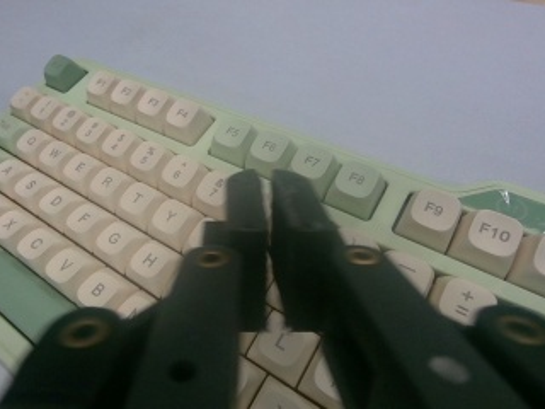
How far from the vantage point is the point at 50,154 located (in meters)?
0.169

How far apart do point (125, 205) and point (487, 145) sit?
18.1 cm

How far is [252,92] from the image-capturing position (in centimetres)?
23.6

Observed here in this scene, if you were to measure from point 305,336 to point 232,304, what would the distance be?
0.062 m

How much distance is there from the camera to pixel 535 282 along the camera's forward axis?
0.121m

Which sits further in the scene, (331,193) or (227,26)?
(227,26)

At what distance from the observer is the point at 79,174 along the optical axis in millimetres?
160

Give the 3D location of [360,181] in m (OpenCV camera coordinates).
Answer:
(0.032, -0.009, 0.141)

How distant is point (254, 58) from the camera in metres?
0.257

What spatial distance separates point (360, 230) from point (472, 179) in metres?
0.084

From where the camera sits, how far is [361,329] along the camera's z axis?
62 millimetres

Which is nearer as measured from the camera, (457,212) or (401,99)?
(457,212)

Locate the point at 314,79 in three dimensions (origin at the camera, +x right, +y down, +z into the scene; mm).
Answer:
(26, -80, 240)

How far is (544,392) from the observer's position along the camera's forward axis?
52 millimetres

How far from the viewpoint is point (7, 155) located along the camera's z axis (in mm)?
172

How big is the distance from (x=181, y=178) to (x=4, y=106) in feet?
0.616

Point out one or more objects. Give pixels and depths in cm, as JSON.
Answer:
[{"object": "keyboard", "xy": [89, 195], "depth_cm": 15.7}]

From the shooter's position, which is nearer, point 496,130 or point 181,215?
point 181,215
